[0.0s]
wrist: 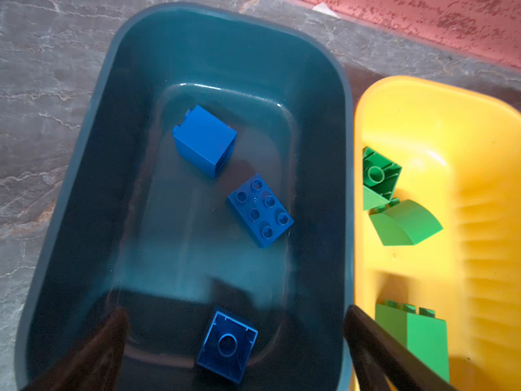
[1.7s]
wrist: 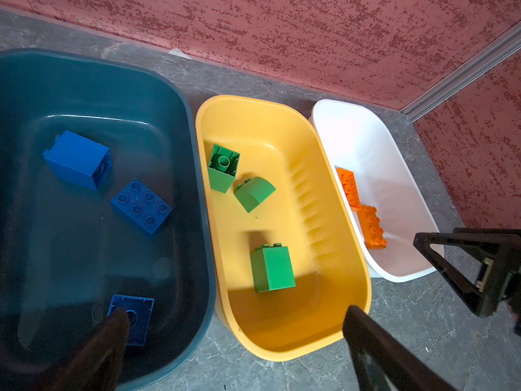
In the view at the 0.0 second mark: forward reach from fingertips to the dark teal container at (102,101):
3.1 inches
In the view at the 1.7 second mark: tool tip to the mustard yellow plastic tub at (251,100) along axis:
8.6 inches
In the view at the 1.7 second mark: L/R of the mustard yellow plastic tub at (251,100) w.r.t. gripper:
right
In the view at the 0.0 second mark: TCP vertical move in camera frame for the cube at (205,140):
up
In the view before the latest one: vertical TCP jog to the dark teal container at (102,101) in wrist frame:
up by 3.0 inches
